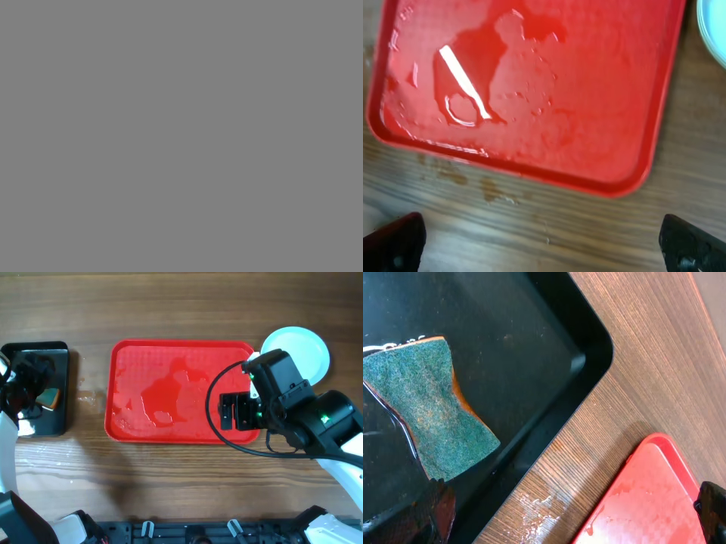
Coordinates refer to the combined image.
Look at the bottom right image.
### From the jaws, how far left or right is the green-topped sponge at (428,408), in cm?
9 cm left

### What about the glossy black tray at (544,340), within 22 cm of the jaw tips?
Yes

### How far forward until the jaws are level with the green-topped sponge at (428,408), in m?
0.07 m

